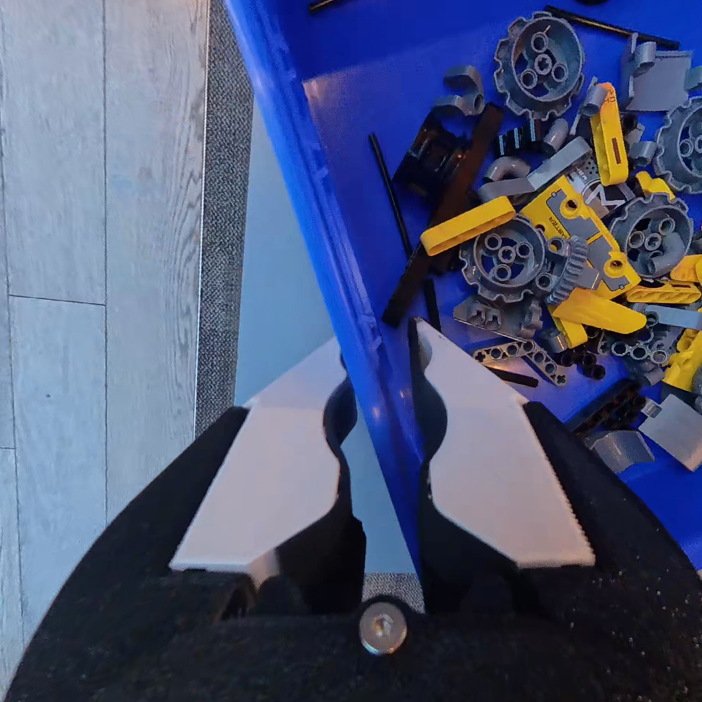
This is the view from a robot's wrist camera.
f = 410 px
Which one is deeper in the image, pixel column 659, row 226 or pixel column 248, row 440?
pixel column 659, row 226
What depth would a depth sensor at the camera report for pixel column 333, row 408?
approximately 3.8 inches
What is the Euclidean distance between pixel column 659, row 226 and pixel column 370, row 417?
approximately 6.2 inches
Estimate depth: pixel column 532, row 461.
approximately 3.0 inches
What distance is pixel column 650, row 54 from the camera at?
approximately 6.2 inches
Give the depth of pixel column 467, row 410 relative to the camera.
approximately 3.6 inches
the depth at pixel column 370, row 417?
approximately 4.1 inches
